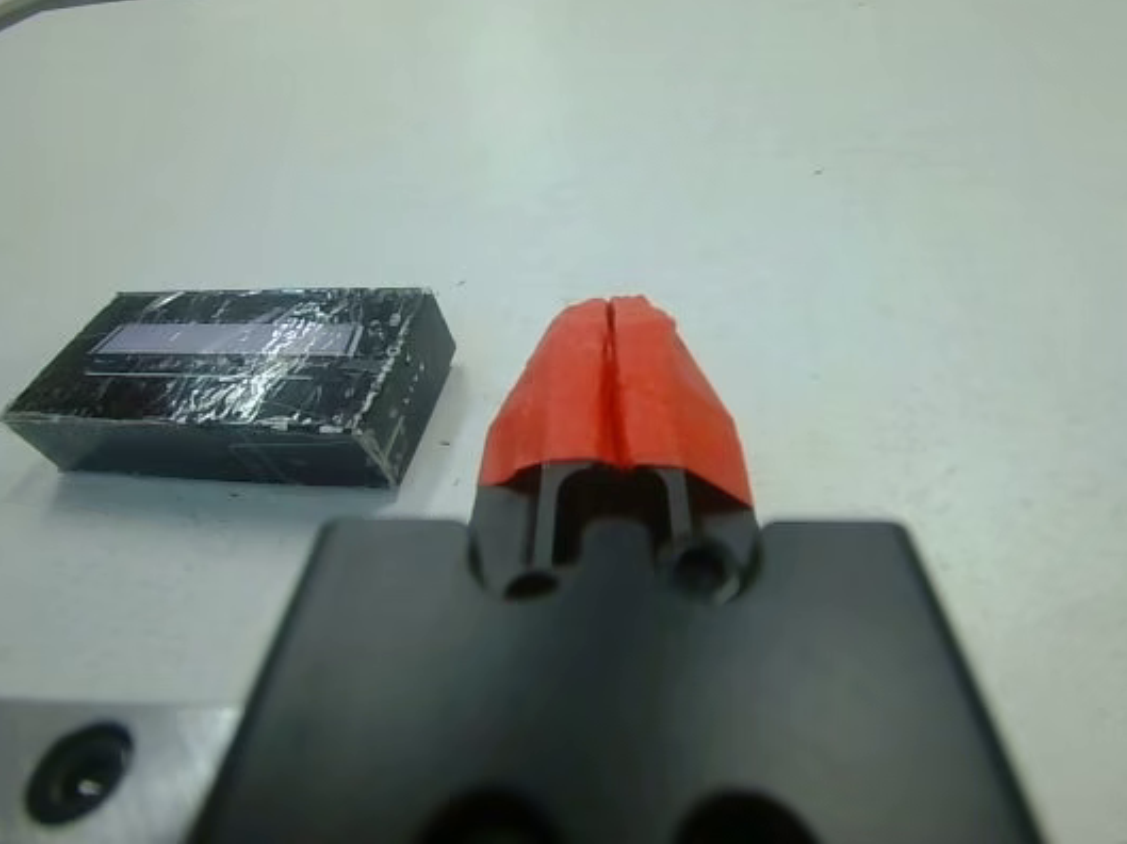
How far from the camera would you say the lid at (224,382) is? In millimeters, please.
172 millimetres

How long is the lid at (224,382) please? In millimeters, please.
117 millimetres

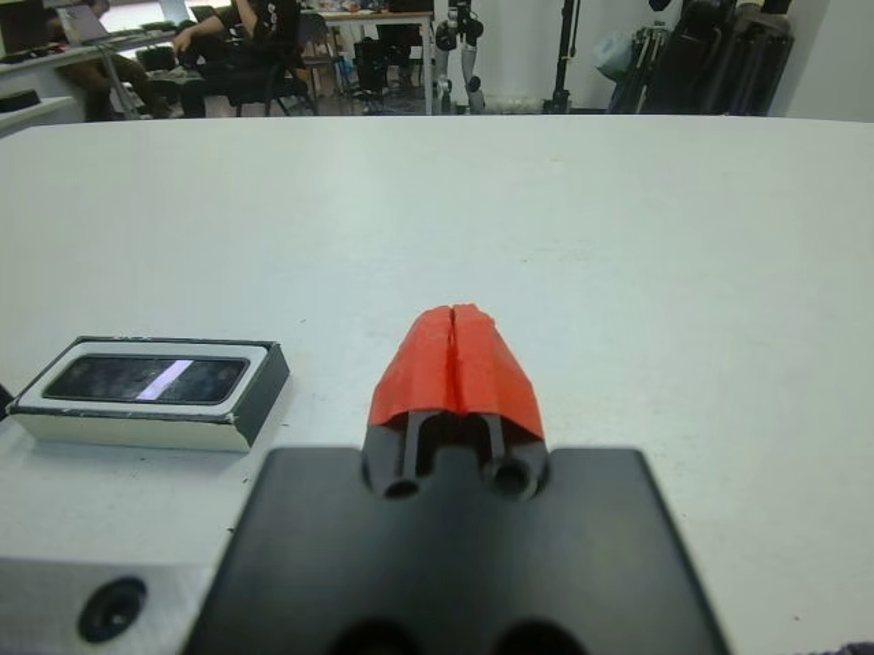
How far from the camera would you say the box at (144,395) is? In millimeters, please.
169 millimetres

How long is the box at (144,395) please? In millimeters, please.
106 millimetres

